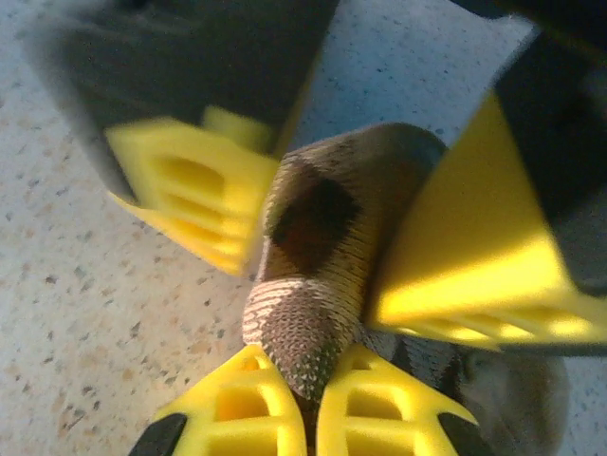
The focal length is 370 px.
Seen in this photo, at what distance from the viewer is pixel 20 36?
0.116 meters

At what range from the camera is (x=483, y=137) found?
7.4cm

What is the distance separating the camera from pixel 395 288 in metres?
0.083

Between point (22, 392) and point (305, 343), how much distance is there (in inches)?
2.83

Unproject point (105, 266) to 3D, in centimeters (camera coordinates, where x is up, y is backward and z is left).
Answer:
(-1.0, -10.6, 5.7)

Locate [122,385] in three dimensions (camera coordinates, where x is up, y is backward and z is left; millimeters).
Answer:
(-41, -99, 49)

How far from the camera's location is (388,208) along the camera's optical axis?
0.321ft

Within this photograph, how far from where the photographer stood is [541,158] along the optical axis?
0.187 feet

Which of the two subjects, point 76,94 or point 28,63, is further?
point 28,63

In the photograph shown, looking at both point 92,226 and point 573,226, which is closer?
point 573,226

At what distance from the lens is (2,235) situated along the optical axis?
98 millimetres

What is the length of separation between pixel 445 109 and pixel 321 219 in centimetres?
12.9

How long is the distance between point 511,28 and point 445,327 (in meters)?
0.251

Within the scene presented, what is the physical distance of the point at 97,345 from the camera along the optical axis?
0.099 m

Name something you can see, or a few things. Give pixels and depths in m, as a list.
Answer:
- argyle sock (318,285): 0.086 m

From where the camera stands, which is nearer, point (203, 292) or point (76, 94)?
point (76, 94)

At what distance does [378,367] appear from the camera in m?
0.079

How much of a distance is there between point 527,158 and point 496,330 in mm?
29
